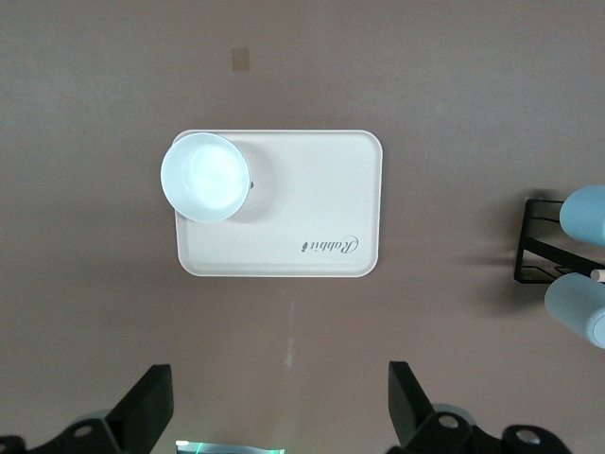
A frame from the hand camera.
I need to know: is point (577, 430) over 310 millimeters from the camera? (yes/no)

yes

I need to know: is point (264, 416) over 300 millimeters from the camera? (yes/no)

yes

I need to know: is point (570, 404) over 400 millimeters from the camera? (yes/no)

yes

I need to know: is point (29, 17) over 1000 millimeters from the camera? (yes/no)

no

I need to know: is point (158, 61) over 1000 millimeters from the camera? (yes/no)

no

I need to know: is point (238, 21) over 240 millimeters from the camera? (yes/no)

yes

